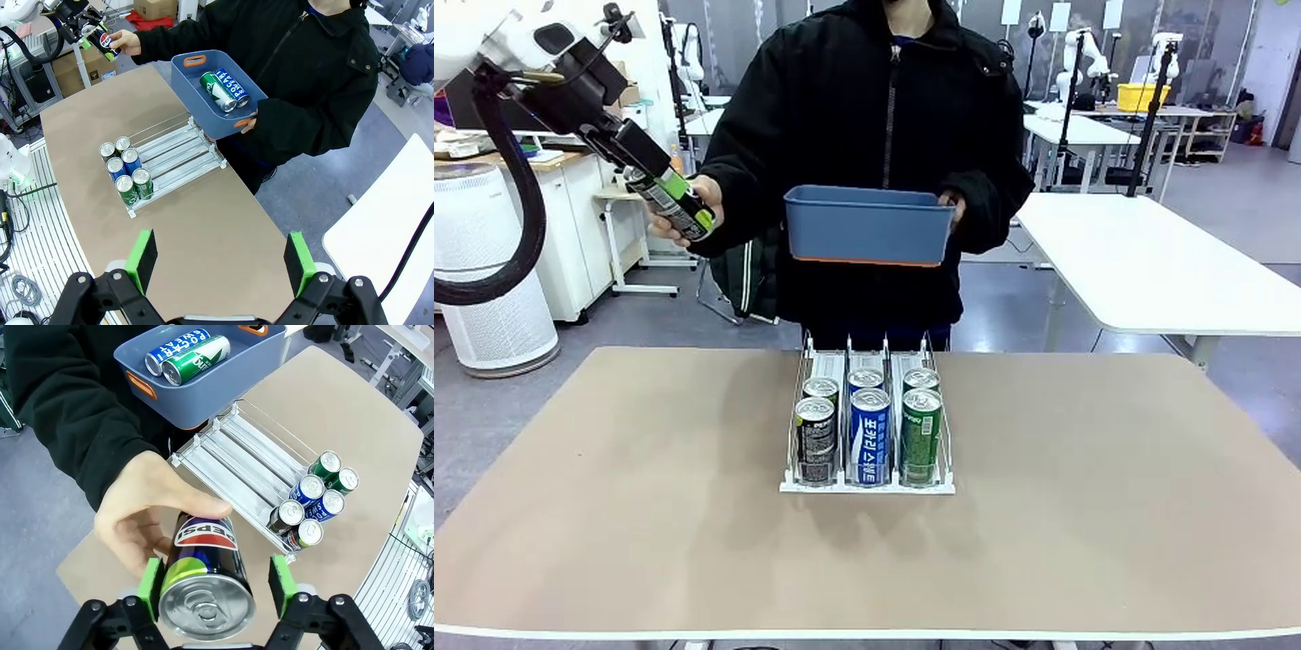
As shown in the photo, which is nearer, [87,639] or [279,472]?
[87,639]

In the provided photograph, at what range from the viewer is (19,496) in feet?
4.722

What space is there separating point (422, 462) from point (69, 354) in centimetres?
233.4

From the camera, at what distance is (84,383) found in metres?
0.273

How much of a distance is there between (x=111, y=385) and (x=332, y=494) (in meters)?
0.482

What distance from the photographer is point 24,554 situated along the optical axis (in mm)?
1290

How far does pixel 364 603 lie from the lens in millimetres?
621

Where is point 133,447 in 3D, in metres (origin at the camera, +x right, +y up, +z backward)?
(-0.081, 0.040, -0.223)

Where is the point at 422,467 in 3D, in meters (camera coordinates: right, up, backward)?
(1.746, 0.185, -1.561)

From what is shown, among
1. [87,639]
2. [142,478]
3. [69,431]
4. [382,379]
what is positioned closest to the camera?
[87,639]

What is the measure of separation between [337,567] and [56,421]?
0.640 metres

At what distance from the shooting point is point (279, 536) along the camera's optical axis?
21.05 inches

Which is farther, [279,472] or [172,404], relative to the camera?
[279,472]

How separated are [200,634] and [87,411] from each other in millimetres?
260

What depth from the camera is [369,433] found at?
2.242ft

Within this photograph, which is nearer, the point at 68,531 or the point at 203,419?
the point at 203,419

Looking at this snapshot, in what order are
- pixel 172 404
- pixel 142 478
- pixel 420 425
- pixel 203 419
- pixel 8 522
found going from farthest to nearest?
pixel 420 425
pixel 8 522
pixel 203 419
pixel 172 404
pixel 142 478

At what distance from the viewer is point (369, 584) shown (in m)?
0.642

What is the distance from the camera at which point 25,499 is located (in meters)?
1.435

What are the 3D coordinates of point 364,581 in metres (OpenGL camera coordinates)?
(0.470, -0.299, -0.647)

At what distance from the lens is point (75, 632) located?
0.074 m

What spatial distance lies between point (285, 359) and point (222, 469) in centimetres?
193.6

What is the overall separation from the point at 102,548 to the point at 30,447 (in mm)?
1750
